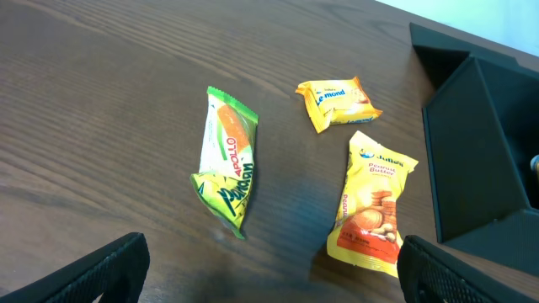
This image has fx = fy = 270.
the way the yellow packet @ (x=364, y=238) has to move sideways to be horizontally centred in the shot: left.
Left/right direction to push the yellow packet @ (x=364, y=238) to the green packet @ (x=221, y=181): left.
Looking at the image, the green packet @ (x=221, y=181) is positioned relative to the yellow packet @ (x=364, y=238) in this vertical direction: up.
